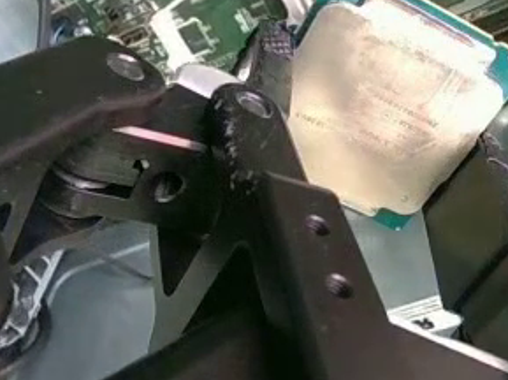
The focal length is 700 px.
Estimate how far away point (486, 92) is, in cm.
13.9
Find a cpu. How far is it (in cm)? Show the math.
Location: (392, 99)
Edge pixels: (294, 49), (470, 149)
Size in pixels = √((470 - 294)² + (149 - 49)²) = 202 px
Physical size ≈ 4.3 cm
Depth = focal length × physical size / size in pixels = 700 × 4.3 / 202 = 14.9 cm
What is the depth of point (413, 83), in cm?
13.8
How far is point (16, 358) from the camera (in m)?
0.329
